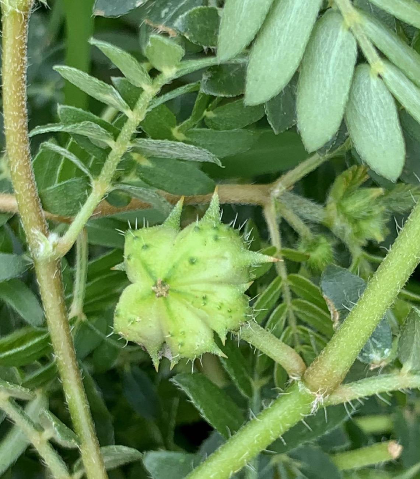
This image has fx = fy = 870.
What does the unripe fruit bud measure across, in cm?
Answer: 1.0 cm
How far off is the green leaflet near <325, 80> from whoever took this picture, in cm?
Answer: 5.9 cm
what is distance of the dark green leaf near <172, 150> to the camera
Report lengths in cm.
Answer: 6.4 cm
